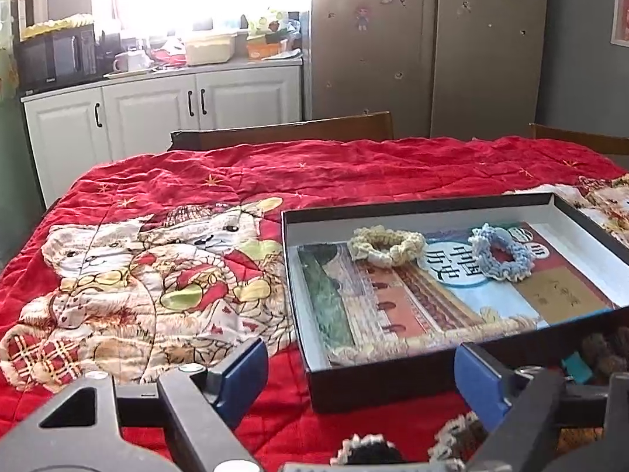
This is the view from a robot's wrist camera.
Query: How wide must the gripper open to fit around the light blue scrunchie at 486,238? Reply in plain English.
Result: My estimate is 6.6 cm.
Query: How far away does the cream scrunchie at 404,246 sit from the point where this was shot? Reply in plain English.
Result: Around 38.3 cm.
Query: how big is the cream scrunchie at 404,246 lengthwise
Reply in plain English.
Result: Somewhere around 6.8 cm.
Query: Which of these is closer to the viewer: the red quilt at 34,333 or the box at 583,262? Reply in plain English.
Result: I'd say the red quilt.
